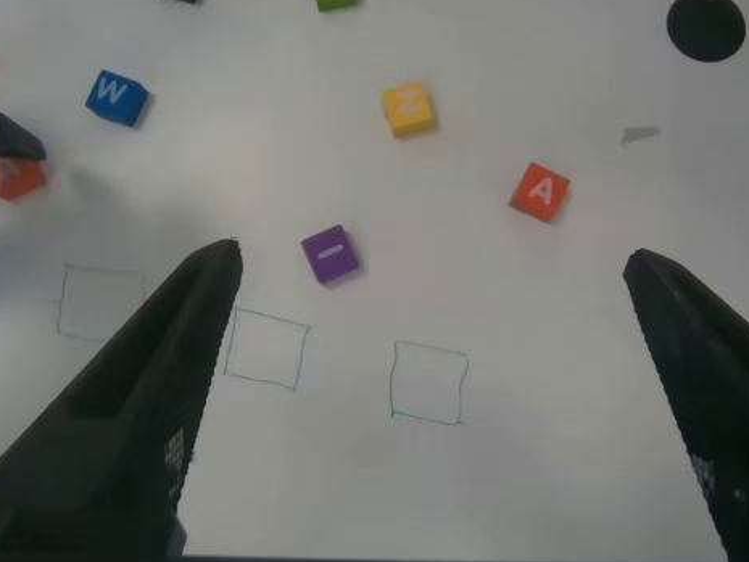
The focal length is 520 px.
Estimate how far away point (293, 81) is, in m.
0.382
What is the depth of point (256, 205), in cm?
36.8
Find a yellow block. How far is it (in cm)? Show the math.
Pixel: (406, 107)
Endpoints: (402, 85), (416, 133)
Size in pixels = √((416 − 402)² + (133 − 85)²) = 50 px
Physical size ≈ 3.4 cm
Depth = focal length × physical size ÷ size in pixels = 520 × 3.4 ÷ 50 = 35.4 cm
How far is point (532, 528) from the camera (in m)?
0.337
